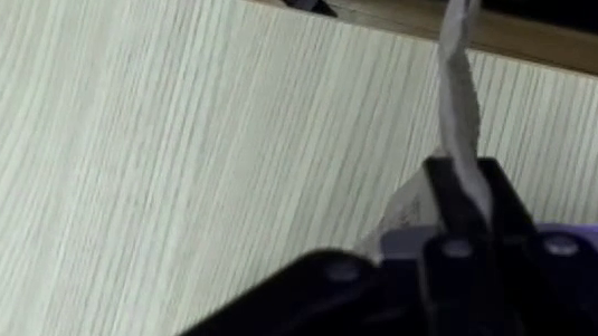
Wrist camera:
Find the distance between the spot at (27, 19) and the spot at (212, 332). I need it in cm. Round it. Spell it out. thirty-four centimetres
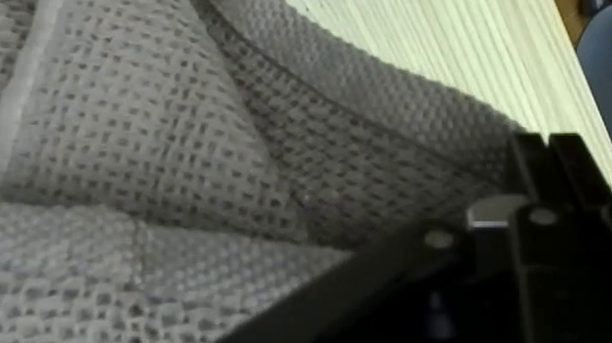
Find the distance between the spot at (488, 30) and the spot at (338, 319). I need it in cm. Round it. Spell it out. thirty-two centimetres
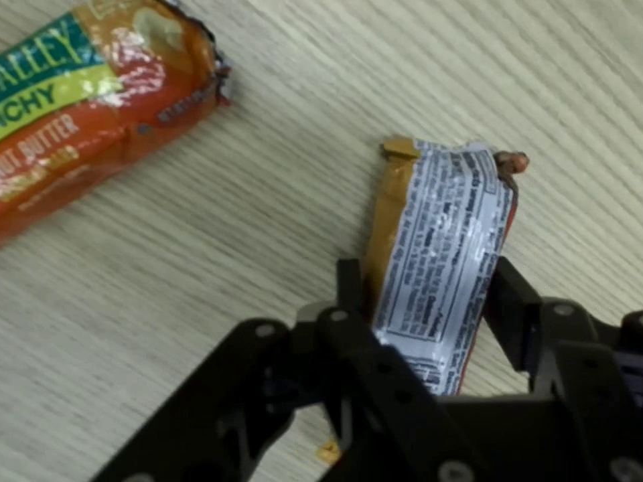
Find the distance between the spot at (35, 454) and the spot at (544, 174). I need it in cm. Round it. Spell it out. twenty-one centimetres
